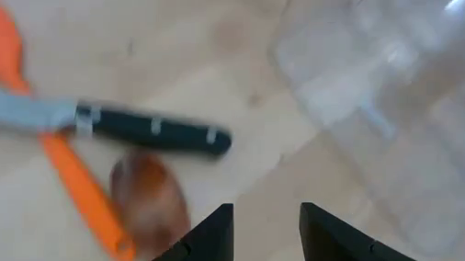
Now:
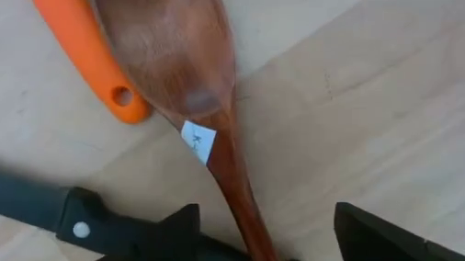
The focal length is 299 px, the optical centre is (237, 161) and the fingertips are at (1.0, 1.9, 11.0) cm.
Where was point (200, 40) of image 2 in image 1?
[171, 215]
